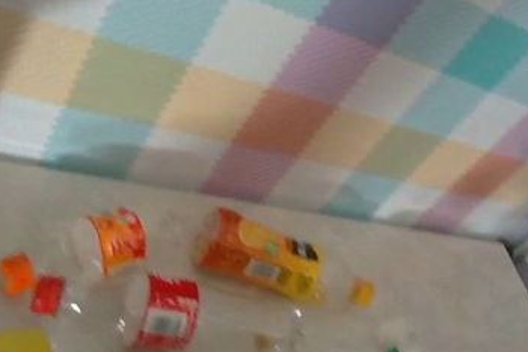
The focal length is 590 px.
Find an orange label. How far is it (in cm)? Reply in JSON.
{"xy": [121, 234], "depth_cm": 52.1}
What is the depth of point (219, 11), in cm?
52.8
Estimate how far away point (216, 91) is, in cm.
59.5
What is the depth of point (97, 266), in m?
0.51
